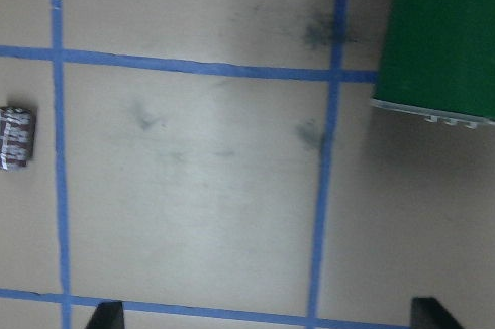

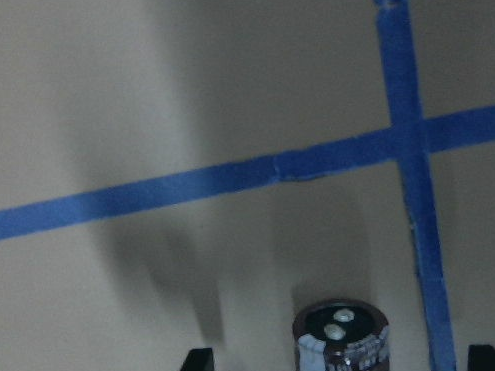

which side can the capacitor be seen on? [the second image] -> Right.
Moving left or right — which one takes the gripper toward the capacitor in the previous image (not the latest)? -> Left.
